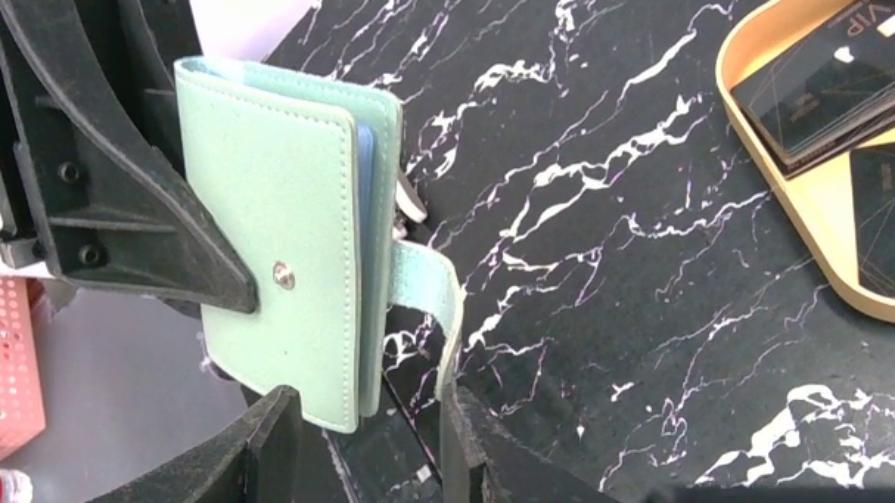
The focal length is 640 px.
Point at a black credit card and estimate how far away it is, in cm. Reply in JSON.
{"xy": [875, 53], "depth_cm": 32.9}
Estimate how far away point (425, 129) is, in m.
0.53
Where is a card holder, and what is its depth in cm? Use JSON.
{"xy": [288, 132], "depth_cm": 16.2}
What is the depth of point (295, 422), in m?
0.14
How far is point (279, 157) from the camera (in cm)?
16.8
